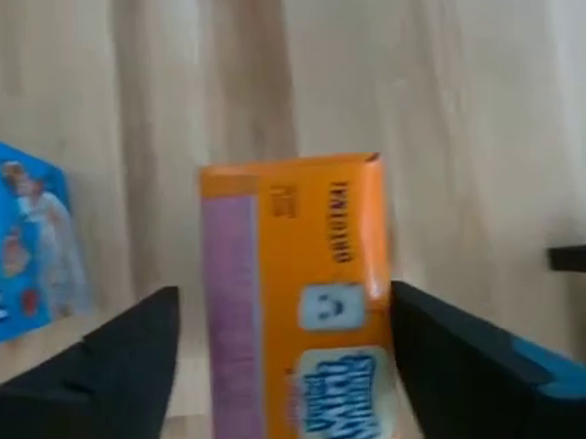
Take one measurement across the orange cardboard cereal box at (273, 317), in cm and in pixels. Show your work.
Actual size ≈ 3.9 cm
Endpoints: (209, 322), (388, 310)
Size in the image = √((388 - 209)² + (322 - 310)²) = 179 px
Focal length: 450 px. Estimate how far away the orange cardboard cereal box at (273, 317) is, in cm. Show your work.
Distance from the camera = focal length · actual size / size in the image = 450 · 3.9 / 179 = 9.8 cm
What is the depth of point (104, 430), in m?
0.061
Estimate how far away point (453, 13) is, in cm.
22.5
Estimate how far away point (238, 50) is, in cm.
22.5
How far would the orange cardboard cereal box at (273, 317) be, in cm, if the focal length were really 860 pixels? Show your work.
Distance from the camera = focal length · actual size / size in the image = 860 · 3.9 / 179 = 18.7 cm
